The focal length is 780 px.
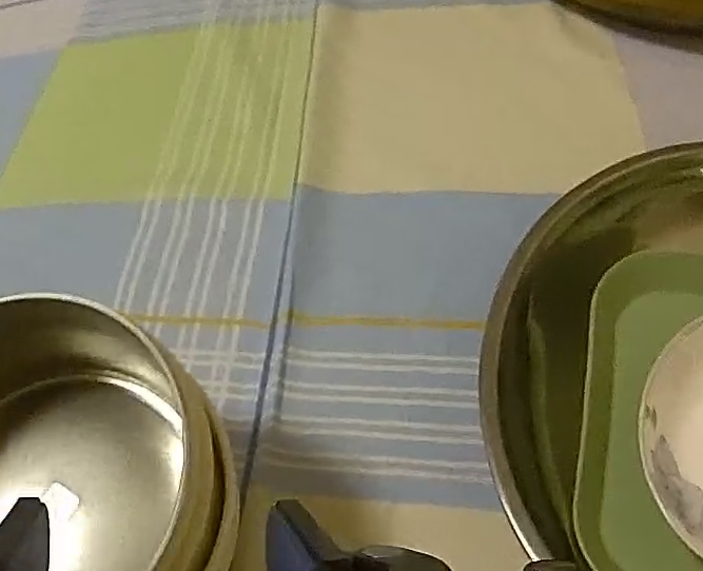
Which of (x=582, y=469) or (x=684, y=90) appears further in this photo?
(x=684, y=90)

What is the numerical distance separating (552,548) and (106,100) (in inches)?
14.05

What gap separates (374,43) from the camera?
43.6 cm

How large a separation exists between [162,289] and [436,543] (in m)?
0.17

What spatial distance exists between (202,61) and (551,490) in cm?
32.3

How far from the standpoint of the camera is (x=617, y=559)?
247mm

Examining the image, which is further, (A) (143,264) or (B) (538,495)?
(A) (143,264)

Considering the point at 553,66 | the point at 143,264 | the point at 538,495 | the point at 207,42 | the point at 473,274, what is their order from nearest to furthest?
the point at 538,495
the point at 473,274
the point at 143,264
the point at 553,66
the point at 207,42

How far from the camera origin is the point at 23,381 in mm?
223

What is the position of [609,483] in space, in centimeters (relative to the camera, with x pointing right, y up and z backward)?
(9.4, -6.6, -26.4)

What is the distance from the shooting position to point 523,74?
1.313ft

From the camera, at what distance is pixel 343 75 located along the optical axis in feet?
1.39

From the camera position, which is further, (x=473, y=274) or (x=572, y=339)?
(x=473, y=274)

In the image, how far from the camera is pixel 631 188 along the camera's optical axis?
0.993 feet

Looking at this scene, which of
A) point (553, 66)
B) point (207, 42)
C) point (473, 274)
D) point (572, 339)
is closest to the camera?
point (572, 339)

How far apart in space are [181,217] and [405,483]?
0.18 meters

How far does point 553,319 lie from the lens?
0.28 meters

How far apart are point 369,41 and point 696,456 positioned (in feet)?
0.94

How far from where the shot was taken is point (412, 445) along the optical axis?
0.29 m

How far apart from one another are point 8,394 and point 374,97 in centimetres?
25.6

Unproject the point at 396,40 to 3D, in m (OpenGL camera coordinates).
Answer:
(0.030, 0.137, -0.434)

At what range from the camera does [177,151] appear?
16.13 inches

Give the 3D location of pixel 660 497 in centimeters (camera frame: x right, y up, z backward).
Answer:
(10.4, -6.6, -24.0)
